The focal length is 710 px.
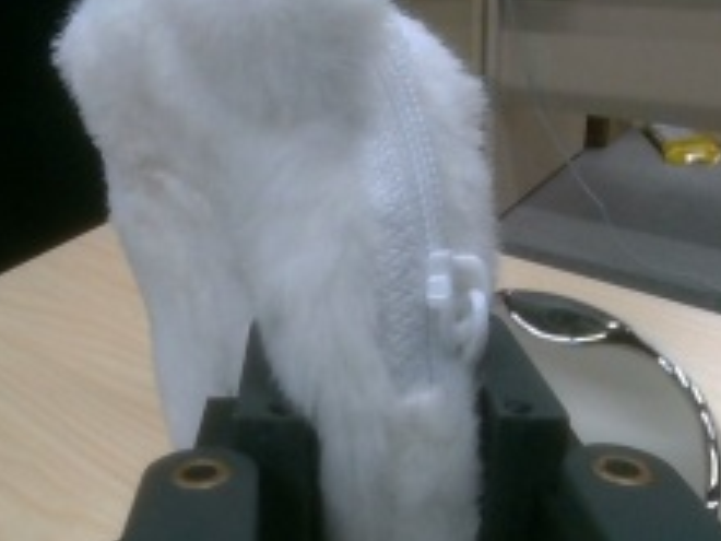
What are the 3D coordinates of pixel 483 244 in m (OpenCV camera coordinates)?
(0.014, -0.003, 0.087)

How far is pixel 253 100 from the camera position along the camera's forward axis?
84mm

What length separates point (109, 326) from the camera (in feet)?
1.564

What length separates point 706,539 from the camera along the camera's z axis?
0.207ft

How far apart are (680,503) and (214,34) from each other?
0.230 ft

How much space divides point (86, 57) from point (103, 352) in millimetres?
386

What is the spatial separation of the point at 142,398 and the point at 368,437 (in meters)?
0.360

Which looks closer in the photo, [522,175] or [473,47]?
[473,47]

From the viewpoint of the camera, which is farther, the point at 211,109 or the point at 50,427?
the point at 50,427

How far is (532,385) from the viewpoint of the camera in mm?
83

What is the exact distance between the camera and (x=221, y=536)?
0.060 m

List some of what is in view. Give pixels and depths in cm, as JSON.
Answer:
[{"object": "white plush pouch", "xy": [303, 247], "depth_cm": 8.3}]

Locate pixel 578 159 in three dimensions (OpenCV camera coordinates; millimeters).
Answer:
(640, -328, 2193)

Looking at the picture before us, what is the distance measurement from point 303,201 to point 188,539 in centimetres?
4.0

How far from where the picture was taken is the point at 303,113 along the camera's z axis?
83 mm

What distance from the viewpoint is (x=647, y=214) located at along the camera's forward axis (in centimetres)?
186.8

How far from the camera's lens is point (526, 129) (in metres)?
1.898

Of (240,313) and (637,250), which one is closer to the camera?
(240,313)
